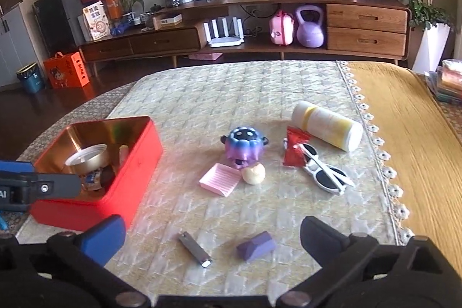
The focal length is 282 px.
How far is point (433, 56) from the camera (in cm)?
124.7
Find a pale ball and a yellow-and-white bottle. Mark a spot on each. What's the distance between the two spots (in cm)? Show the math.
Pale ball: at (253, 174), depth ≈ 34.7 cm
Yellow-and-white bottle: at (327, 123), depth ≈ 37.3 cm
Difference across the image ≈ 12.9 cm
Depth difference = 37.3 - 34.7 = 2.6 cm
Total distance = sqrt(difference across the image^2 + depth difference^2) = sqrt(12.9^2 + 2.6^2) = 13.2 cm
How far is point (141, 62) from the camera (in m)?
2.28
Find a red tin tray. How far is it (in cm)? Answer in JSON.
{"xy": [130, 197], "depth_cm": 34.5}
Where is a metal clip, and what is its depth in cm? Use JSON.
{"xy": [195, 248], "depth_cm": 29.2}
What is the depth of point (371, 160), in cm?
35.1
